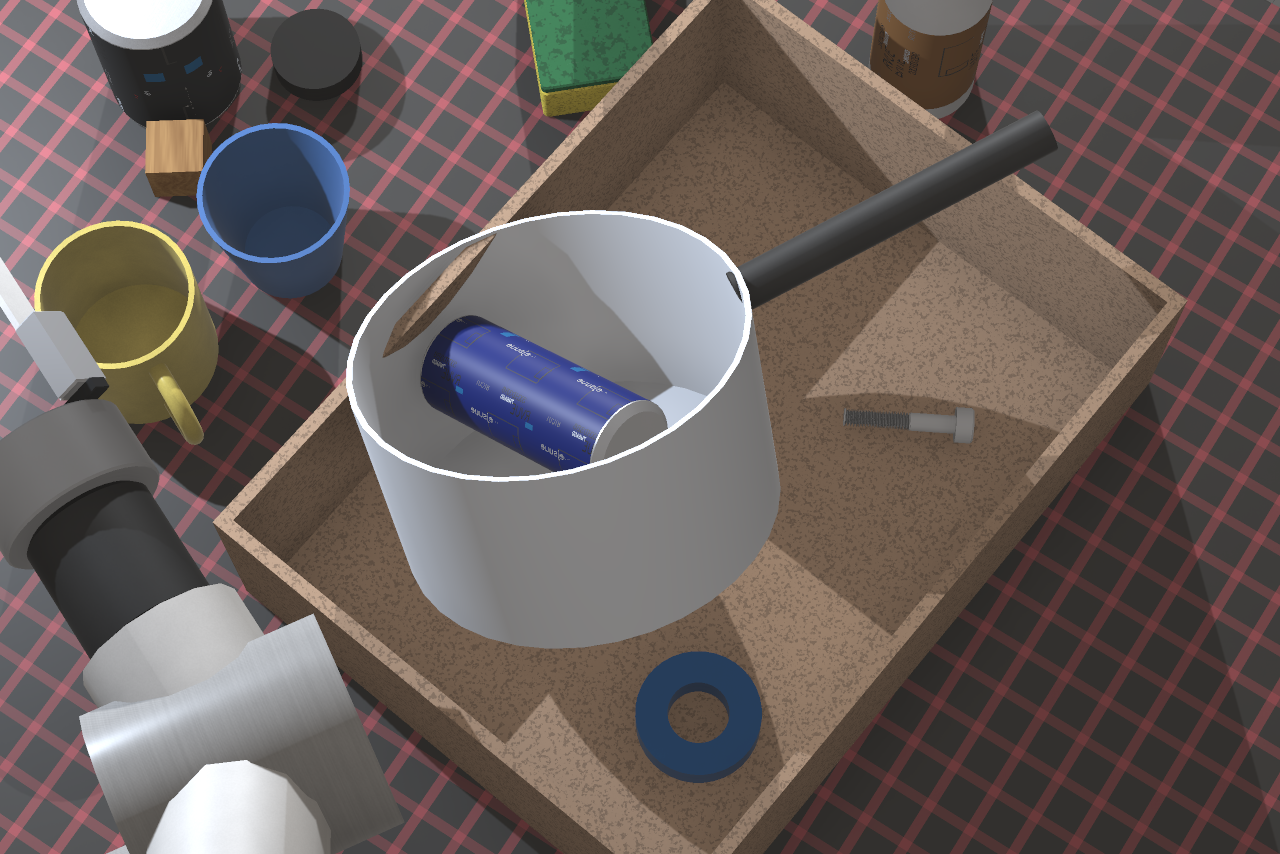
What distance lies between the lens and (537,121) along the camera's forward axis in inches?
62.55

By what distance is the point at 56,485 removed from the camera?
1191mm

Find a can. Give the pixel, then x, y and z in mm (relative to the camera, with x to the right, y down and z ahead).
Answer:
(165, 56), at (-252, -197, 1499)

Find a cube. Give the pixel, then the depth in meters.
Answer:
(176, 156), 1.548 meters

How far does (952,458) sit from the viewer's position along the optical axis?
1.516m

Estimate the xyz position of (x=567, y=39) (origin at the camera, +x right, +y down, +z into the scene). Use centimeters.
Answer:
(-4.0, -21.5, 156.4)

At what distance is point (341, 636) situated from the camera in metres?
1.387

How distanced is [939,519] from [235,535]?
0.379 metres

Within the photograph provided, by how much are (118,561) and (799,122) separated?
21.08 inches

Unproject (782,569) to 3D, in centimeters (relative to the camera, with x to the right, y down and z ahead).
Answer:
(7.6, 7.6, 149.6)

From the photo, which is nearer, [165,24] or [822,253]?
[822,253]

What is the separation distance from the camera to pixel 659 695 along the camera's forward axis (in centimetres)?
145.4

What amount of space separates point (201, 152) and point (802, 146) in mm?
334

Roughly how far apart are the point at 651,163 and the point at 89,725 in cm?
54.7

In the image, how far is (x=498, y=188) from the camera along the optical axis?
1575mm

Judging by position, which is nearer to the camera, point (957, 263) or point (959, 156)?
point (959, 156)

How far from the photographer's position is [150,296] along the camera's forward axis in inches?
61.04

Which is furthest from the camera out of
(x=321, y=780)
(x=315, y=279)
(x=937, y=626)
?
(x=315, y=279)

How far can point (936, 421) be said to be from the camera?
4.949 feet
